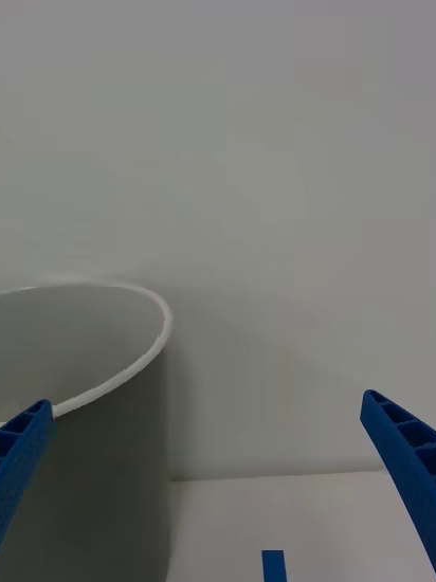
Q1. please estimate depth for the gray bin located at (x=72, y=415)
Round it.
A1. roughly 20 centimetres

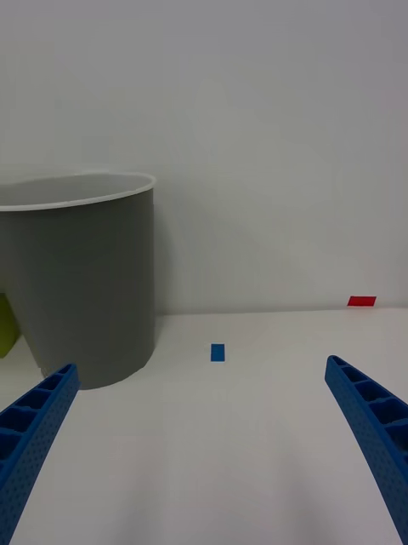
Q2. please estimate depth for point (x=189, y=366)
Round it.
A2. roughly 44 centimetres

